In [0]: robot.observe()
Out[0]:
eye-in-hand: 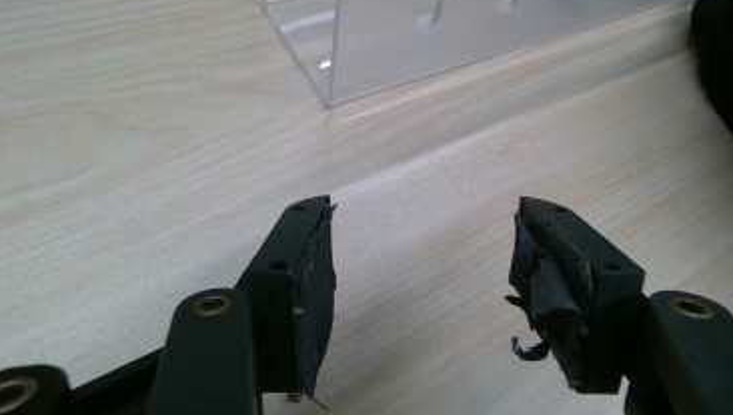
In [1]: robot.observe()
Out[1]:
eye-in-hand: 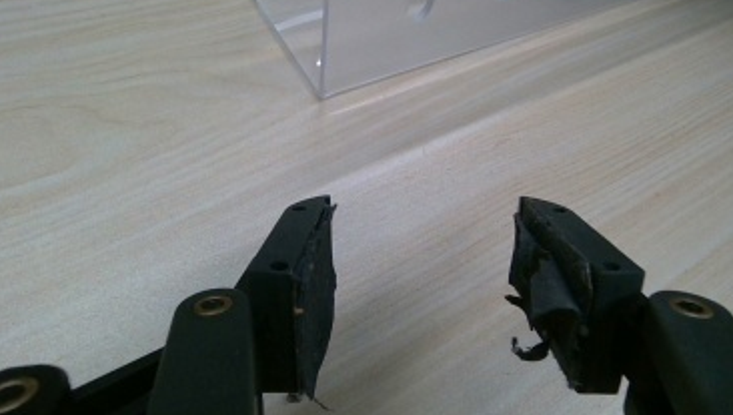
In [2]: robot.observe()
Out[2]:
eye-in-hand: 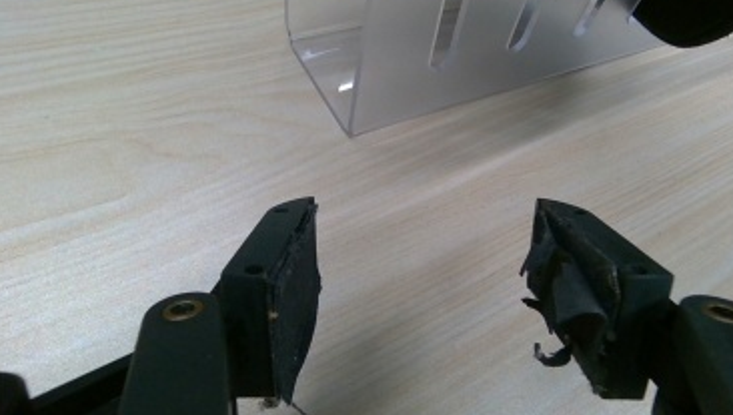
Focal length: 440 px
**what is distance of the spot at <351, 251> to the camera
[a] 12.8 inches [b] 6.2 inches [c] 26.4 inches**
b

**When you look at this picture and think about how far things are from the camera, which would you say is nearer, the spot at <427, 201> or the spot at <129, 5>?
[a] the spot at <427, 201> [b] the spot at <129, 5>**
a

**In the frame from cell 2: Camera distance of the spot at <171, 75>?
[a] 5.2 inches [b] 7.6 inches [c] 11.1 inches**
b

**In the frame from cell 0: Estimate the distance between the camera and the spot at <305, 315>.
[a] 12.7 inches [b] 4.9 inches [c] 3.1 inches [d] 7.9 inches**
c

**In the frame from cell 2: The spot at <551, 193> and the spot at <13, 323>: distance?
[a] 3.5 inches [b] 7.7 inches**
b

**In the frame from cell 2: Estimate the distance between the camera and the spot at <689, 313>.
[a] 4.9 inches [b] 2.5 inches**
b

